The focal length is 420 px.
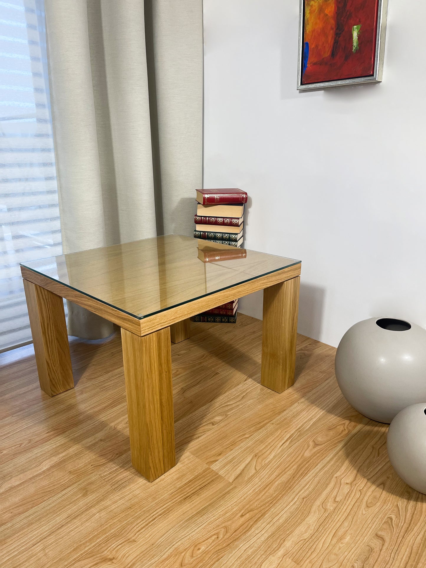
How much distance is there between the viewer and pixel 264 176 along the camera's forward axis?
1854mm

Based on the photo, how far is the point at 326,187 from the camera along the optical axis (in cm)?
166

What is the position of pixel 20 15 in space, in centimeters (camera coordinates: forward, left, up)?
(157, 72, 101)

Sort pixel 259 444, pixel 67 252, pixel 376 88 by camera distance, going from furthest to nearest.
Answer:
1. pixel 67 252
2. pixel 376 88
3. pixel 259 444

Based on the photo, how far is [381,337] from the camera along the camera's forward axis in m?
1.22

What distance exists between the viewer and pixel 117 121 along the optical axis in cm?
179

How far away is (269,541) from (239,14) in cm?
191

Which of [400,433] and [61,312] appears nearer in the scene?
[400,433]

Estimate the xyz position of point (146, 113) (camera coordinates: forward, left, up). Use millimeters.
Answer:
(1786, 282, 727)

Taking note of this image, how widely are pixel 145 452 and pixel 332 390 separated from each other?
2.38ft

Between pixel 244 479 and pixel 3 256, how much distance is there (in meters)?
1.28

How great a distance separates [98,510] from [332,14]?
5.50ft

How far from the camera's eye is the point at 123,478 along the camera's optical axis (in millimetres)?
1104

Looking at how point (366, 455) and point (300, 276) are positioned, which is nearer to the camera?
point (366, 455)

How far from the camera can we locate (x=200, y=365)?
5.42ft

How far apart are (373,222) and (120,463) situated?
119 cm

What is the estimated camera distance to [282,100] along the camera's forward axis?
1708mm

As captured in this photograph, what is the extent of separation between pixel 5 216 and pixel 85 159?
401mm

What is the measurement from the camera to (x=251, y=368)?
5.32 feet

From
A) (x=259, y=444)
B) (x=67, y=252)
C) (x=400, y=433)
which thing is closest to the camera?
(x=400, y=433)

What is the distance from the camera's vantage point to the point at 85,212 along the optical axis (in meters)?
1.68

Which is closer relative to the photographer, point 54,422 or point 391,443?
point 391,443

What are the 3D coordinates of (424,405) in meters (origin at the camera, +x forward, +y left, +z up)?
(1.04, -0.53, -0.30)
